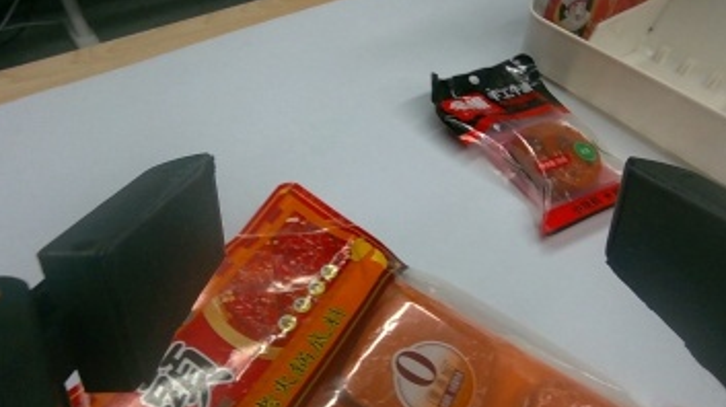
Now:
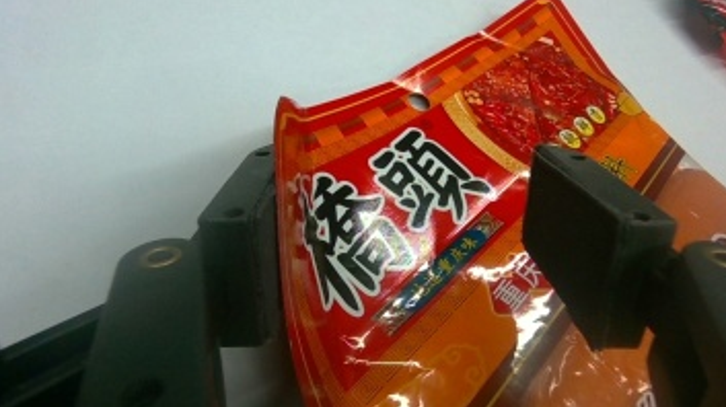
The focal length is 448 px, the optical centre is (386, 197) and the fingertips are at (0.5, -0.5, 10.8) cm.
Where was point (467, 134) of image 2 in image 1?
[219, 331]
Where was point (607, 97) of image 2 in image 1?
[342, 250]
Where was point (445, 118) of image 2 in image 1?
[203, 323]
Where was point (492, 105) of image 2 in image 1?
[242, 298]
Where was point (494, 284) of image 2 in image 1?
out of view
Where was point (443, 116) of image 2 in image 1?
[202, 322]
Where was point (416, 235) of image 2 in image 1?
out of view
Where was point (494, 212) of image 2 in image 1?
[230, 395]
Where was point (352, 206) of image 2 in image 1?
out of view
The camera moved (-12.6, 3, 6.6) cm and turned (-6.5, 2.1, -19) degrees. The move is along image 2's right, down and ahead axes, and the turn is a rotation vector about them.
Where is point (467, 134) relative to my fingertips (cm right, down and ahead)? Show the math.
In image 1: (219, 331)
Lens distortion: small
Corrected for the turn = (219, 331) rotated by (6.5, -2.1, 19) degrees = (178, 216)
Disparity in x = 178 − 467 = -289 px
Pixels from centre = 178 − 386 = -208 px
Depth = (focal length × move right − pixels from centre × move ahead) ÷ disparity = (448 × (-12.6) − (-208) × 6.6) ÷ (-289) = (-5644.8 − (-1372.8)) ÷ (-289) = -4272 ÷ (-289) = 14.8 cm
Right of the camera = (x − centre x) × depth ÷ focal length = (467 − 386) × 14.8 ÷ 448 = 2.7 cm
Down from the camera = (y − centre y) × depth ÷ focal length = (134 − 197) × 14.8 ÷ 448 = -2.1 cm
Offset = (right, down, depth) − fingertips = (2.7, -2.1, 14.8) − (0.5, -0.5, 10.8) = (2.2, -1.6, 4.0) cm
Would the fingertips close on that exact spot? no
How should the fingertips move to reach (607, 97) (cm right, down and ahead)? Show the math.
In image 1: (342, 250)
Lens distortion: small
Corrected for the turn = (342, 250) rotated by (6.5, -2.1, 19) degrees = (319, 180)
Disparity in x = 319 − 607 = -288 px
Pixels from centre = 319 − 386 = -67 px
Depth = (focal length × move right − pixels from centre × move ahead) ÷ disparity = (448 × (-12.6) − (-67) × 6.6) ÷ (-288) = (-5644.8 − (-442.2)) ÷ (-288) = -5202.6 ÷ (-288) = 18.1 cm
Right of the camera = (x − centre x) × depth ÷ focal length = (607 − 386) × 18.1 ÷ 448 = 8.9 cm
Down from the camera = (y − centre y) × depth ÷ focal length = (97 − 197) × 18.1 ÷ 448 = -4.0 cm
Offset = (right, down, depth) − fingertips = (8.9, -4.0, 18.1) − (0.5, -0.5, 10.8) = (8.4, -3.5, 7.3) cm
Would the fingertips close on that exact spot? no
